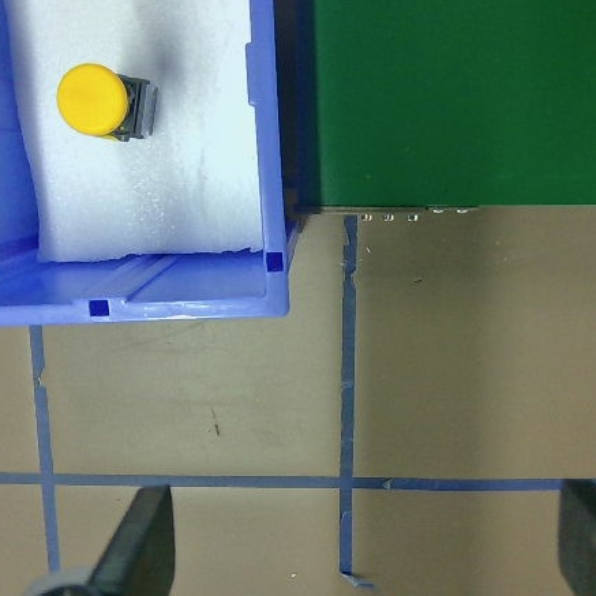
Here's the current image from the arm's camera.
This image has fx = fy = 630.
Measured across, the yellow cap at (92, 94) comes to 38 mm.
